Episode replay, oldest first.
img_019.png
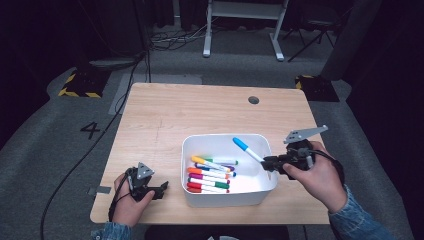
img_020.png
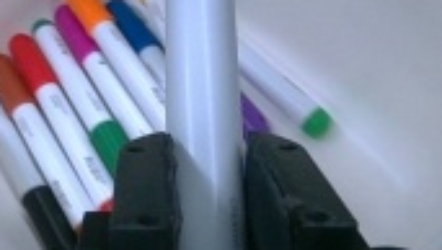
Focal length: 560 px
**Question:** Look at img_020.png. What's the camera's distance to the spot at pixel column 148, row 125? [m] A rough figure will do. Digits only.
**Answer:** 0.29

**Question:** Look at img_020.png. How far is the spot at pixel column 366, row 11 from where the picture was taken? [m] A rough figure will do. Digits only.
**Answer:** 0.24

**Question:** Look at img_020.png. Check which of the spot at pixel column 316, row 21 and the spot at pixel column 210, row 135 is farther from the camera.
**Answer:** spot at pixel column 316, row 21

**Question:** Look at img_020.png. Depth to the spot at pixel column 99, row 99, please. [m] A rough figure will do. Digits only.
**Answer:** 0.30

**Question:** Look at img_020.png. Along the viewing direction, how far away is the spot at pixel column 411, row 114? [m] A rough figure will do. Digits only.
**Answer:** 0.27

